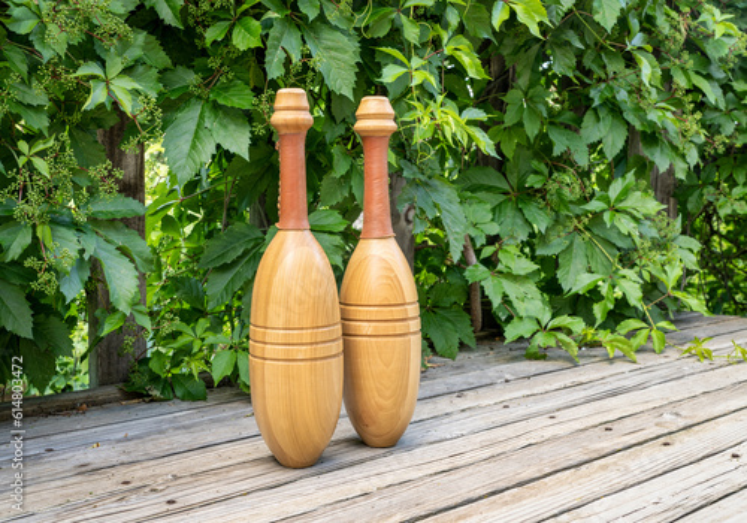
Would you mind estimating how wide the light wooden club seen at (x=295, y=313) is? No need to be exact. -> 0.1 meters
How far does the light wooden club seen at (x=295, y=313) extend at its longest? No need to be exact. -> 0.5 meters
Distance, the light wooden club seen at (x=295, y=313) to the club knob top seen at (x=292, y=112)? No need to be exact. -> 0.3 meters
